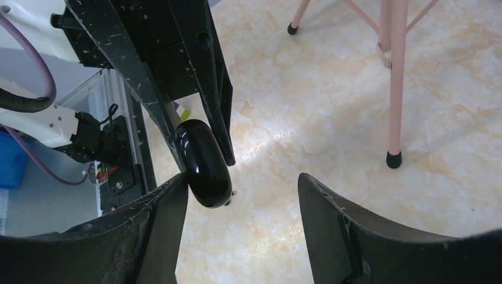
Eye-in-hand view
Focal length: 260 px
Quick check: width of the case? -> 2.2 centimeters
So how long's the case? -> 5.3 centimeters
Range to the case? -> 13.9 centimeters
